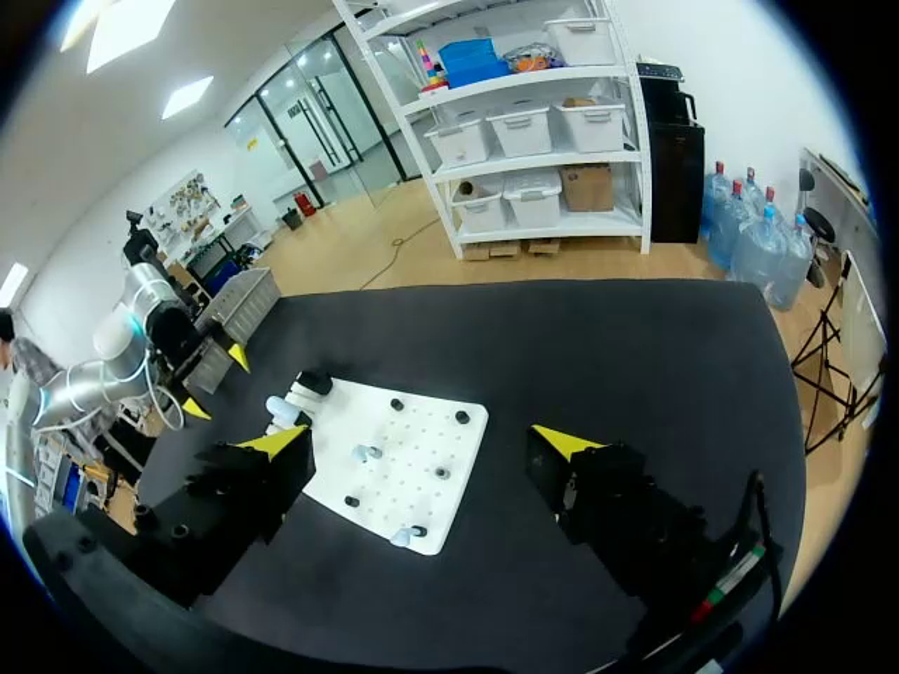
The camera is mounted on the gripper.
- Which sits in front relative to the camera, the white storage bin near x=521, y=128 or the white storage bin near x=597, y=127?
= white storage bin near x=597, y=127
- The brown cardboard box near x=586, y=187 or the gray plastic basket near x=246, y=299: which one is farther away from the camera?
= brown cardboard box
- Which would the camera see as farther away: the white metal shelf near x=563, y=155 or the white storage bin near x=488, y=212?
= white storage bin
